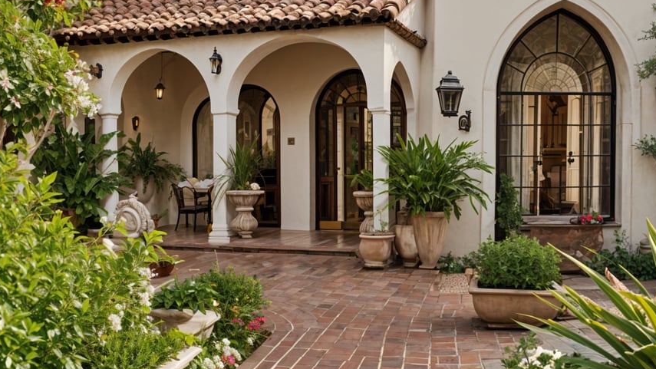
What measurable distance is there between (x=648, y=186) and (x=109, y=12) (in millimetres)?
9642

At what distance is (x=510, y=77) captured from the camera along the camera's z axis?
9910mm

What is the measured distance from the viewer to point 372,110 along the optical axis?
9.33 metres

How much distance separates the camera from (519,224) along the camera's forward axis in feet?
30.6

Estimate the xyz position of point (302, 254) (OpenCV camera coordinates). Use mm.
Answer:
(-398, 1120, 10168)

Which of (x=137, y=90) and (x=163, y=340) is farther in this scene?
(x=137, y=90)

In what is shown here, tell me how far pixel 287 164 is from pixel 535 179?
198 inches

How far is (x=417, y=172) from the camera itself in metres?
8.80

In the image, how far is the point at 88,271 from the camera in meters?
3.19

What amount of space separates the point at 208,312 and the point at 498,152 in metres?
6.27

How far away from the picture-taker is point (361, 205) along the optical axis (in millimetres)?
10528

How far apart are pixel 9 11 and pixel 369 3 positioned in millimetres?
5926

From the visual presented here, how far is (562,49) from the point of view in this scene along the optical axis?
993cm

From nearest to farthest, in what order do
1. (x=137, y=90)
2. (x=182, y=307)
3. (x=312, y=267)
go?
(x=182, y=307) < (x=312, y=267) < (x=137, y=90)

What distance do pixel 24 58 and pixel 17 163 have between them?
1.29 metres

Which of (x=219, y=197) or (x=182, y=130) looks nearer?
(x=219, y=197)

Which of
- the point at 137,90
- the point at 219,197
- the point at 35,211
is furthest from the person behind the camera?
the point at 137,90

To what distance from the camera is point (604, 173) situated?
997cm

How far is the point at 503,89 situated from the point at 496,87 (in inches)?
10.5

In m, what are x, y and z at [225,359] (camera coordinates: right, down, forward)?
(-0.77, 1.32, 4.85)

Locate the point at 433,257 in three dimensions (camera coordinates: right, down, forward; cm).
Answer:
(154, 106, 903)

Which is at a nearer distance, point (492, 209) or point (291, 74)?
point (492, 209)

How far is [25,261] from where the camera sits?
8.77ft
